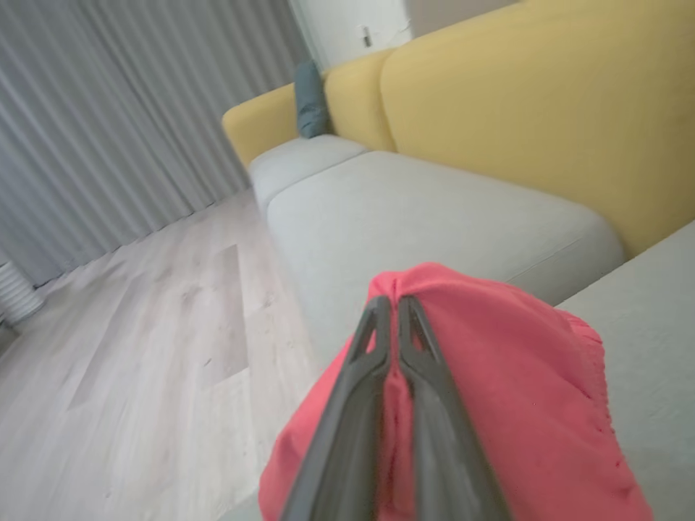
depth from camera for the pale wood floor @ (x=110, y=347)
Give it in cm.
I'd say 172 centimeters.
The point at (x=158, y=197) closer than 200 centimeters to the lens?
No
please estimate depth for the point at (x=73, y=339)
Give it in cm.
198 centimeters or so.
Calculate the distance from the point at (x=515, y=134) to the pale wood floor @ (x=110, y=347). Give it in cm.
They're about 188 centimeters apart.
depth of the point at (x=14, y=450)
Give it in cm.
The point at (x=14, y=450) sits about 131 centimeters away.
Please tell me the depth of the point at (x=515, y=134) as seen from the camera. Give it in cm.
It's about 77 centimeters away.
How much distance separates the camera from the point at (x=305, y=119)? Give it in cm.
It's 226 centimeters away.
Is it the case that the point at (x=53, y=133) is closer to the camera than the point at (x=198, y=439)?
No
